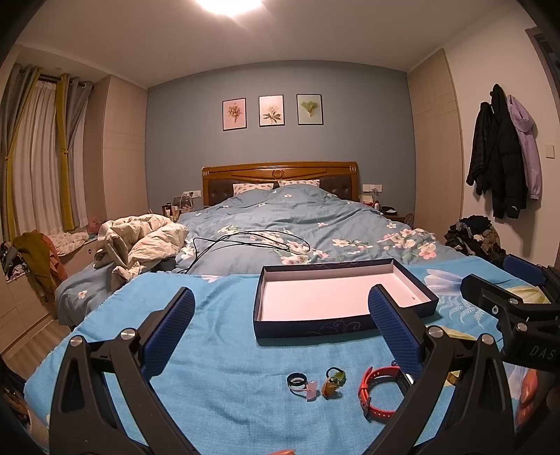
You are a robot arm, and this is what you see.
The 3D distance between point [162, 354] and point [420, 240] comes to 3.3ft.
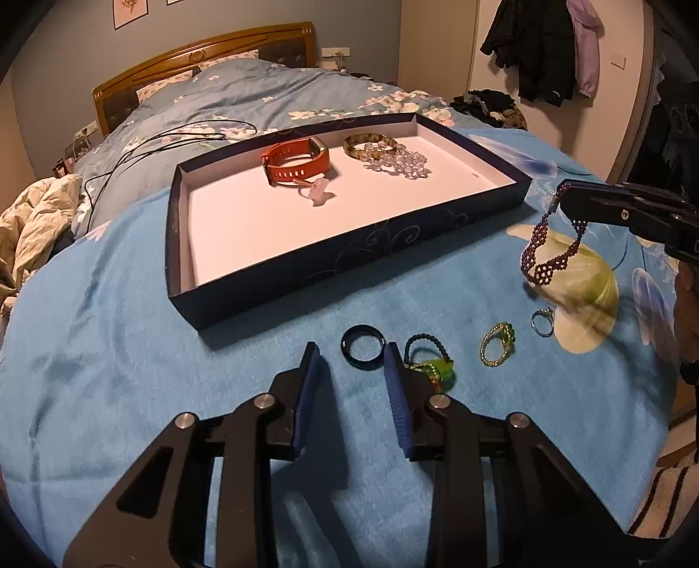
The 3D distance between point [529, 122] and point [156, 188] comes to 6.1ft.
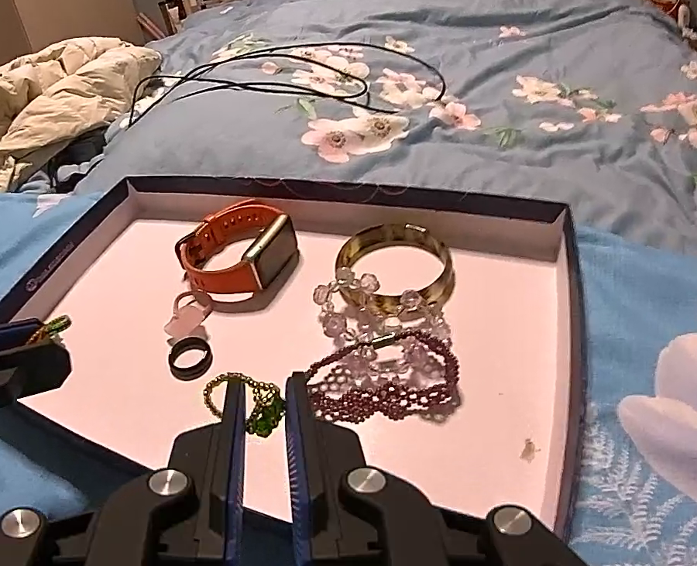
The 3D distance between point [485, 547] and point [642, 289] comes to 0.7ft.
